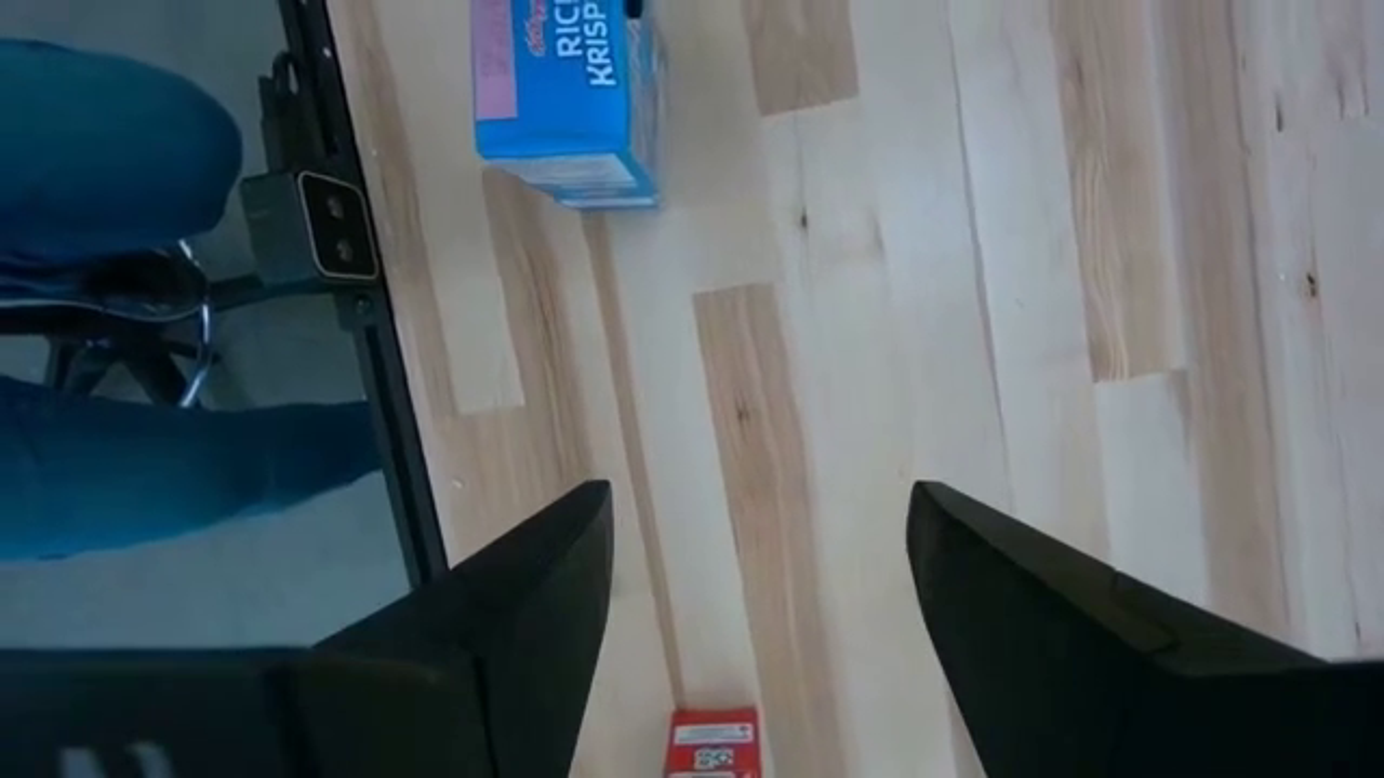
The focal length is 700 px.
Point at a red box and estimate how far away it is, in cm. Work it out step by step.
Location: (714, 735)
Edge pixels: (669, 743), (760, 743)
Span in pixels = 760 - 669 = 91 px
Real span ≈ 4.2 cm
Distance = focal length · real span / span in pixels = 700 · 4.2 / 91 = 32.3 cm
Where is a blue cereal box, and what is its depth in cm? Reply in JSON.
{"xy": [565, 52], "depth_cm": 19.5}
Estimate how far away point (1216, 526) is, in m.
0.329
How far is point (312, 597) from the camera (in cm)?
110.4
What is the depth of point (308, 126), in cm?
31.0
